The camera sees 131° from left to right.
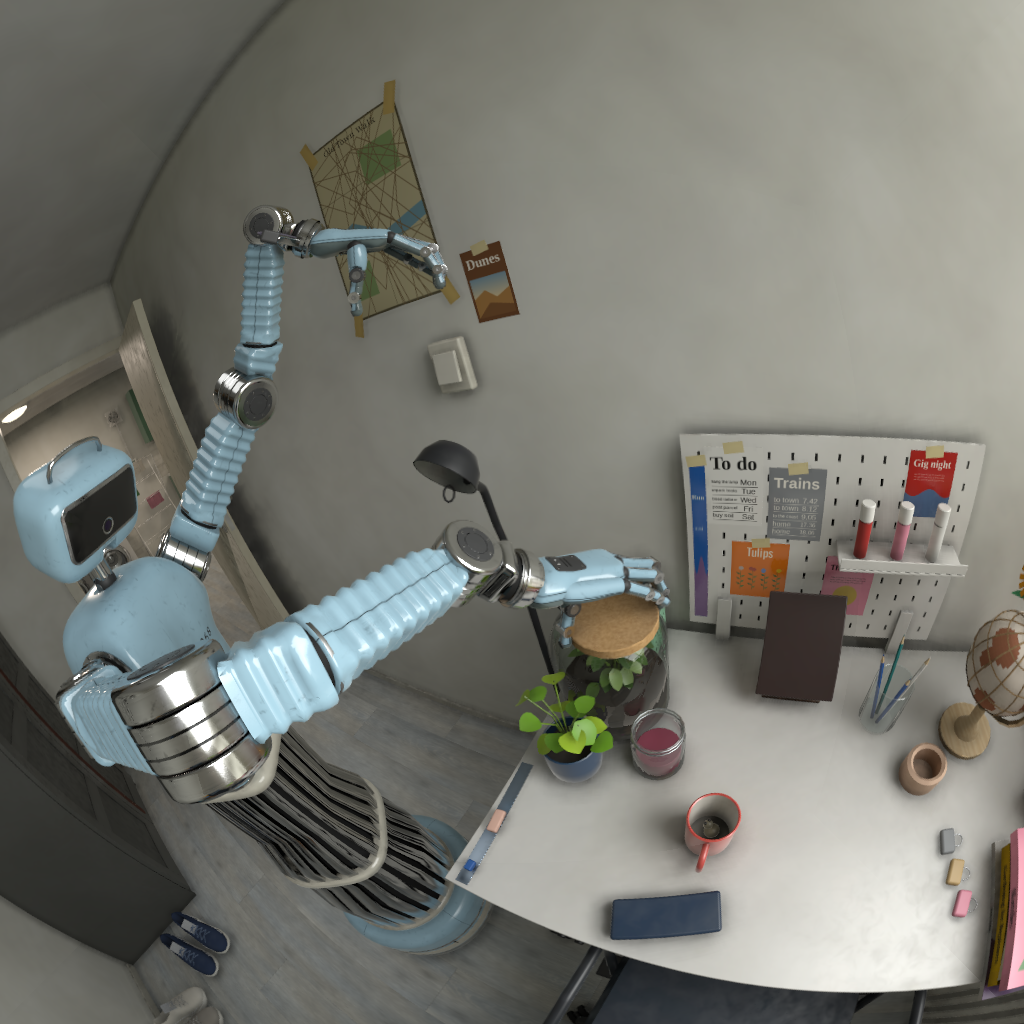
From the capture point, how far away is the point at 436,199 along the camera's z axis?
676 mm

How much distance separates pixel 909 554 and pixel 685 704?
497mm

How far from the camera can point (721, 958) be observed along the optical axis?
1.119 ft

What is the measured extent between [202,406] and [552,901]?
2066 millimetres

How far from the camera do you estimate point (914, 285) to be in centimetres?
38.9

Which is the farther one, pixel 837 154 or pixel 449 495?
pixel 449 495

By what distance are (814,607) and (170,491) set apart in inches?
258.01

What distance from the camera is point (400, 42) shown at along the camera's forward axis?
48.9 cm

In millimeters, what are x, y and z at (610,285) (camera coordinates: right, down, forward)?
(157, -360, 637)

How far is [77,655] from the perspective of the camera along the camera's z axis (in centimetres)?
37.3

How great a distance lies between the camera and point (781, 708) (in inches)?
26.47

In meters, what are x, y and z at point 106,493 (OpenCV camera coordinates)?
(-0.511, -0.023, 0.399)

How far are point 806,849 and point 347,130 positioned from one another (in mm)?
1543

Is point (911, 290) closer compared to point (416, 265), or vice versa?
point (911, 290)

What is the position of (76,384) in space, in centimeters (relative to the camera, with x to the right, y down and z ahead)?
(-493.5, -144.5, 319.1)

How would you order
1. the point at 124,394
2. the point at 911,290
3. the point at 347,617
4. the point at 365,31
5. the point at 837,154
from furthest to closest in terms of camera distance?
the point at 124,394 > the point at 365,31 > the point at 911,290 > the point at 837,154 > the point at 347,617

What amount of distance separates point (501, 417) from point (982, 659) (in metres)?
0.972

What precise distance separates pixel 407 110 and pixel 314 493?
1.190m

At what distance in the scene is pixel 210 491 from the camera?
0.628 meters

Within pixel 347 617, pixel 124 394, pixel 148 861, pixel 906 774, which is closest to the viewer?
pixel 347 617

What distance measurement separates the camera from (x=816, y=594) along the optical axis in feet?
2.133

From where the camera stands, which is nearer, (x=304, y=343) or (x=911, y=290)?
(x=911, y=290)

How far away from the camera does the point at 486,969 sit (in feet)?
2.697
